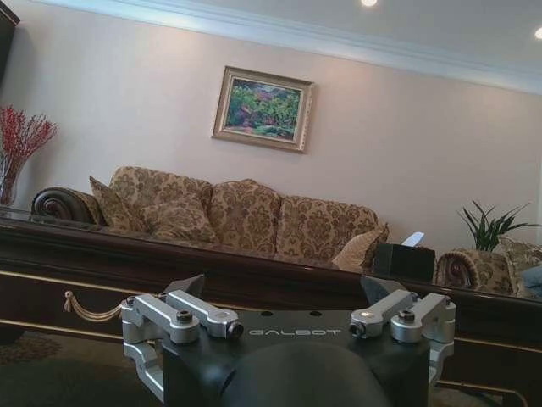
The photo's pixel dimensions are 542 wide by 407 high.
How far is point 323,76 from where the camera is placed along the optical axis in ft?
9.848

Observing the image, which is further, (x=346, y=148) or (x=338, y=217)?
(x=346, y=148)

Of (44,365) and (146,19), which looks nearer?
(44,365)

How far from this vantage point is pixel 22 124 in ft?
8.515

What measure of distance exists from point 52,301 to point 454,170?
3.186m

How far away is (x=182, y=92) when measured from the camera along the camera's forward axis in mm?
2898

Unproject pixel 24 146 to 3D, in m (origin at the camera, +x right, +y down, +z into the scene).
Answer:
(-1.943, -0.477, 2.621)

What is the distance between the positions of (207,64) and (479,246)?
2.777m

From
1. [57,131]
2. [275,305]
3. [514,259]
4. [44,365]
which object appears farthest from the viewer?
[57,131]

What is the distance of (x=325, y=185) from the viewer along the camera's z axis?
288.8 centimetres

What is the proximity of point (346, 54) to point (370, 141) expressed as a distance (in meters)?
0.842

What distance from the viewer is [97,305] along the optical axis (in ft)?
2.160

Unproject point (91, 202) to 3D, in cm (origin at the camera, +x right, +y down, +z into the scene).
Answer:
(-101.9, -2.2, 190.6)

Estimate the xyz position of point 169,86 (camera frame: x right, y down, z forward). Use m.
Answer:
(-0.854, -1.045, 2.896)

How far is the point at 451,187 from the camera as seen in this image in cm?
295.4

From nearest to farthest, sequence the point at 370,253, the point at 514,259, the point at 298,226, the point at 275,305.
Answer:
1. the point at 275,305
2. the point at 514,259
3. the point at 370,253
4. the point at 298,226

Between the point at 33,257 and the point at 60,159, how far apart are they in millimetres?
2507

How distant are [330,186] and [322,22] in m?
1.474

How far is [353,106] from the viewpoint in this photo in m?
2.988

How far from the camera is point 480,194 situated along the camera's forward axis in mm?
2965

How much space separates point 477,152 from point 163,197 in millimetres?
2790

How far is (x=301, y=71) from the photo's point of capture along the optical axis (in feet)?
9.821

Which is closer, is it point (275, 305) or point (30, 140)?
point (275, 305)
